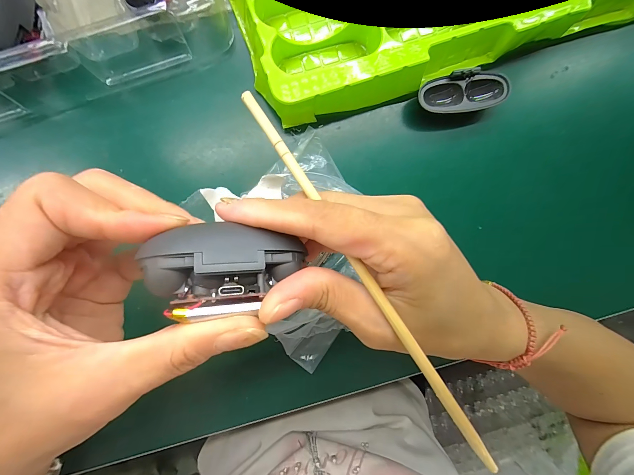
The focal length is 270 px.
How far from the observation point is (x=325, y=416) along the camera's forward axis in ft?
0.983

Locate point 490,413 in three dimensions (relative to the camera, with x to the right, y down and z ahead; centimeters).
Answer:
(44.3, 44.9, 69.8)

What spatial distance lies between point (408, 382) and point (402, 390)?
47 mm

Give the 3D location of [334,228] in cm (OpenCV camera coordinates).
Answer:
(0.7, -0.4, 10.4)

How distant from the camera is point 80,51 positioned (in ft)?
0.594

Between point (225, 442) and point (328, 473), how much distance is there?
164 millimetres

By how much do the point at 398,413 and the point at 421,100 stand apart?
330 millimetres

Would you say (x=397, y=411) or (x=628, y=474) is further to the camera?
(x=397, y=411)

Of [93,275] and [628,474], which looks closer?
[93,275]

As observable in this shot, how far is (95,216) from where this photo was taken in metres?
0.096

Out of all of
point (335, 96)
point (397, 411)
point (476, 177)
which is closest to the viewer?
point (335, 96)

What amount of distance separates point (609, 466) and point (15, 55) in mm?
447

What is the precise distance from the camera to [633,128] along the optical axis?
13.80 inches

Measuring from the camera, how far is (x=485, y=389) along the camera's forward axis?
785 millimetres

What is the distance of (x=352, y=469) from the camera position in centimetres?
22.7

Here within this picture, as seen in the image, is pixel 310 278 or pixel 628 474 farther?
pixel 628 474

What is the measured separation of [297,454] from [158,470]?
2.778ft

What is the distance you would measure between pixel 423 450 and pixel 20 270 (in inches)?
14.49

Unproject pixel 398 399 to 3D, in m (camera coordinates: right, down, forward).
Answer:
(0.099, 0.197, 0.333)

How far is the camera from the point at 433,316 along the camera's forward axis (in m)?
0.111

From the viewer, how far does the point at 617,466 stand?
0.592 feet

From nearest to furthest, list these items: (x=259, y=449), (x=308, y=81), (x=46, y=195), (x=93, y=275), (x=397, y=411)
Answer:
(x=46, y=195) < (x=93, y=275) < (x=308, y=81) < (x=259, y=449) < (x=397, y=411)

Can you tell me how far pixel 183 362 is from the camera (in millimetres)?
101
